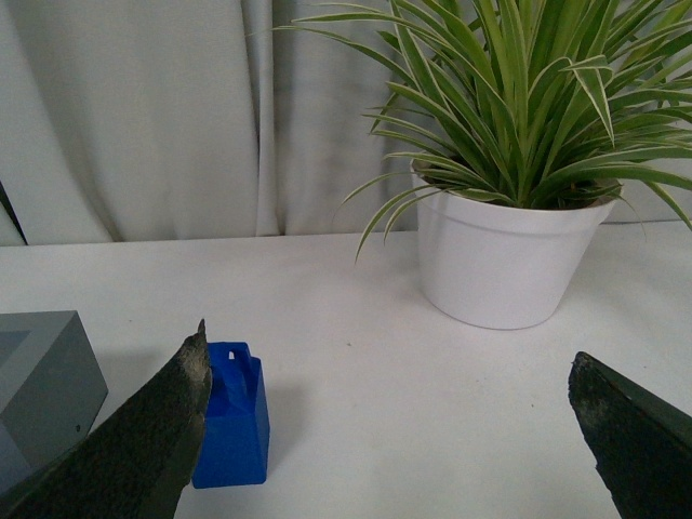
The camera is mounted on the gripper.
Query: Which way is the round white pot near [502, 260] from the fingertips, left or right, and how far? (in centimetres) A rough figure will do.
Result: right by 12 centimetres
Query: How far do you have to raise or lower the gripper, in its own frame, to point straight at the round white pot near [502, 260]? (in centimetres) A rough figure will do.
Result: down by 11 centimetres
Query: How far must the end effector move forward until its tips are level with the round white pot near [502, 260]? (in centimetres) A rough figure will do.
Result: 24 centimetres
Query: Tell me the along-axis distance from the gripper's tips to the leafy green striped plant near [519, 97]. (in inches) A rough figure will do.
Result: 10 inches
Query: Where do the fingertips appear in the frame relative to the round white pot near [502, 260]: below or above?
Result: below
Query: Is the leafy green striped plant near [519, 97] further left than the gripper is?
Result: no
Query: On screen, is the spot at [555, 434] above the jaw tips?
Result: no
